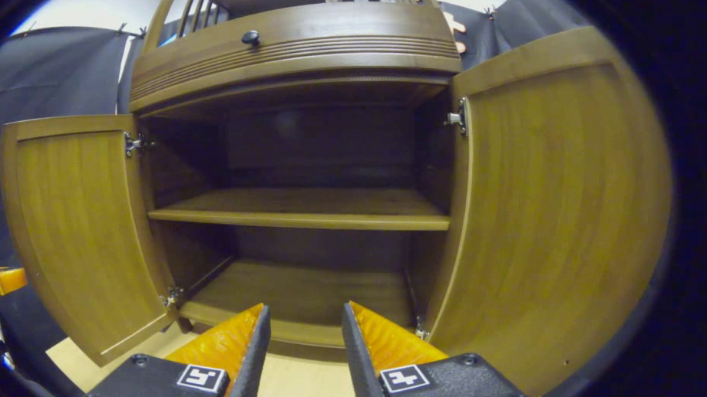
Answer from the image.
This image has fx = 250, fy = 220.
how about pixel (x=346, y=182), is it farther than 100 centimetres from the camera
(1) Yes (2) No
2
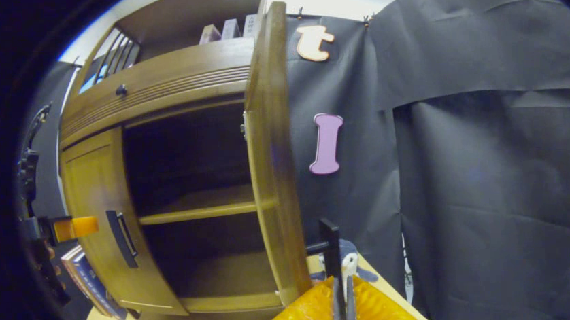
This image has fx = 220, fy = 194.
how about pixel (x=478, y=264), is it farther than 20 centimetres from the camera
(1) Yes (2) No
1
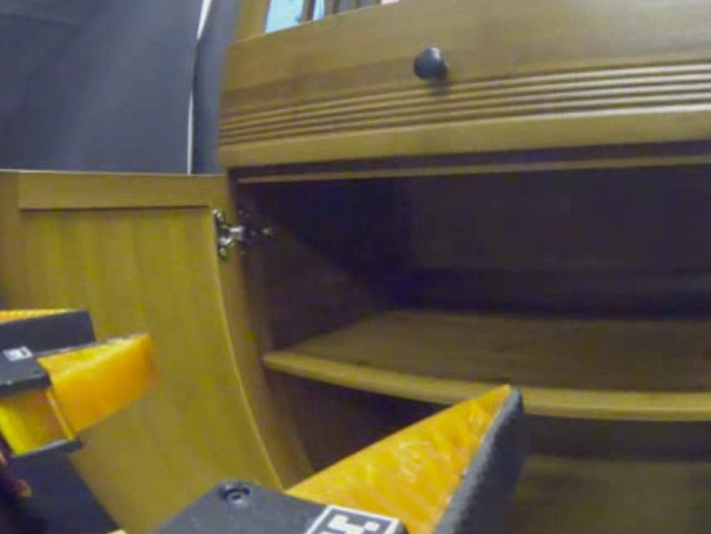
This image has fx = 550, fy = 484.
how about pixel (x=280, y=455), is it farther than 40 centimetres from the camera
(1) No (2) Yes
2
